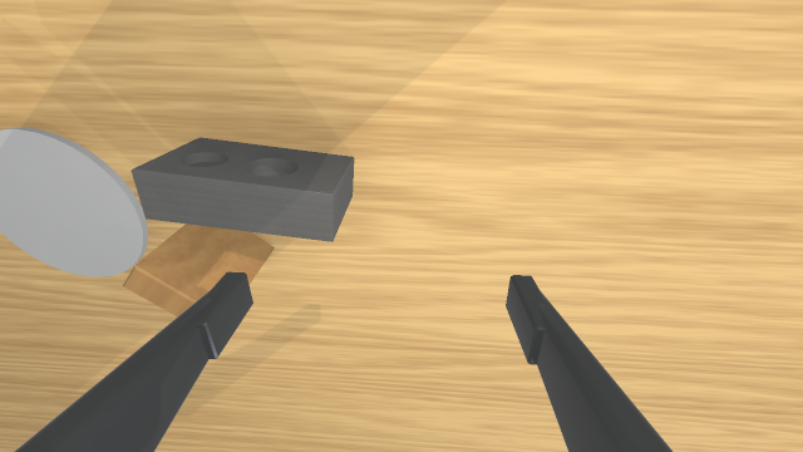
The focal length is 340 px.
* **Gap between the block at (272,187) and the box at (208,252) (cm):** 1.4
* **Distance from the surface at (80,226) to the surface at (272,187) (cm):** 14.1
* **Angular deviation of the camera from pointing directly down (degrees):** 30
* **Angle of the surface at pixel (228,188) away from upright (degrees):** 89
